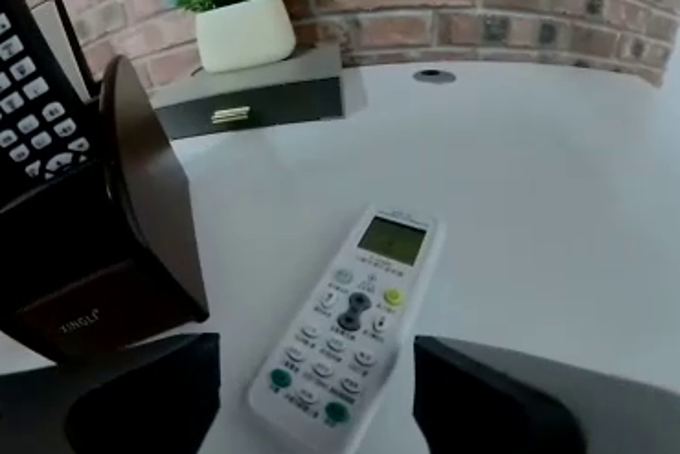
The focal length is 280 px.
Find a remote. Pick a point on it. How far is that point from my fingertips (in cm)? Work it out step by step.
Where the fingertips would meet: at (292, 336), depth ≈ 10.7 cm
Remote: at (315, 388), depth ≈ 9.7 cm
Ahead = object depth - fingertip depth = 9.7 - 10.7 = -1.0 cm
Right of the fingertips ≈ 0.9 cm
Down from the fingertips ≈ 1.8 cm
Total distance = √(ahead² + right² + down²) = √((-1.0)² + 0.9² + 1.8²) = 2.2 cm
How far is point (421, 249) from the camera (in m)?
0.136
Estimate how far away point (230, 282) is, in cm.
16.1
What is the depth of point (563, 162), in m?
0.190
